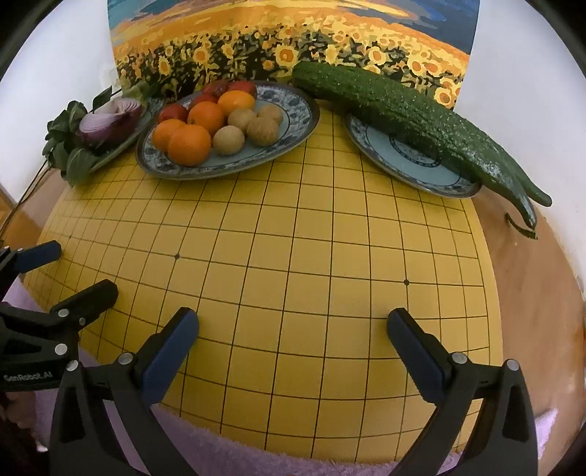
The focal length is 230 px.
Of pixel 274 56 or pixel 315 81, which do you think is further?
pixel 274 56

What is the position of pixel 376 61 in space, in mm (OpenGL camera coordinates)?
(94, 210, -180)

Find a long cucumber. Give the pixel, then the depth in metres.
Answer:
(403, 106), 0.142 metres

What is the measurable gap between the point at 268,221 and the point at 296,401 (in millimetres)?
107

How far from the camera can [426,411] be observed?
0.277 ft

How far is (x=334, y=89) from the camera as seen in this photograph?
162mm

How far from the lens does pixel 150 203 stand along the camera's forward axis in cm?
15.1

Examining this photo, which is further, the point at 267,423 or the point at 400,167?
the point at 400,167

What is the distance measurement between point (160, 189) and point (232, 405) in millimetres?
164

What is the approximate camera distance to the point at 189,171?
15.2 cm

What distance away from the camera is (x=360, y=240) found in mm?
137

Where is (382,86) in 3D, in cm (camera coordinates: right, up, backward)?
(7.8, 13.9, -14.9)

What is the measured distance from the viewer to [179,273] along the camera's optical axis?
0.124 meters

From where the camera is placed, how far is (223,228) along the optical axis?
0.140 meters

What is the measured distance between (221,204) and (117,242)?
0.090 metres

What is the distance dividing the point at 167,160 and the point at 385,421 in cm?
24.4

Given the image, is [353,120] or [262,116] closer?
[262,116]

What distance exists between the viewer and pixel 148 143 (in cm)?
16.9
